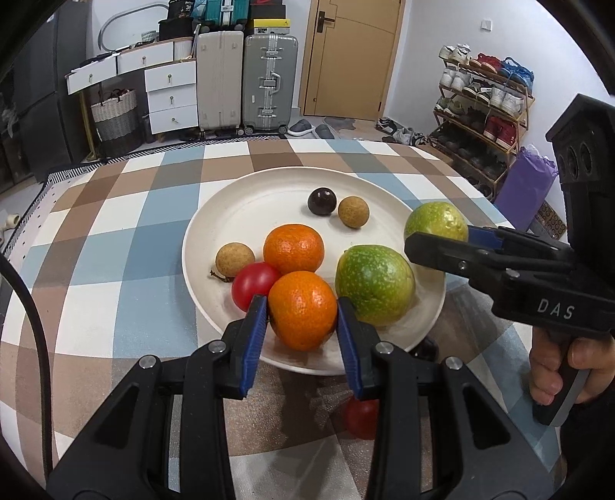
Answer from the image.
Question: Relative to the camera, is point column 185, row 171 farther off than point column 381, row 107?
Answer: No.

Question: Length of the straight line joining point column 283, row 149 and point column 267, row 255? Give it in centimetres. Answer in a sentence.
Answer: distance from point column 283, row 149 to point column 267, row 255 is roughly 26.1 cm

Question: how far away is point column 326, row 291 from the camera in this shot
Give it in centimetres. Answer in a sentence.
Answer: From where the picture was taken, point column 326, row 291 is about 11.0 cm away.

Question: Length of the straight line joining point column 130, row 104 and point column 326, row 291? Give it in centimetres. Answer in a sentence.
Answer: Point column 326, row 291 lies at a distance from point column 130, row 104 of about 193.9 cm.

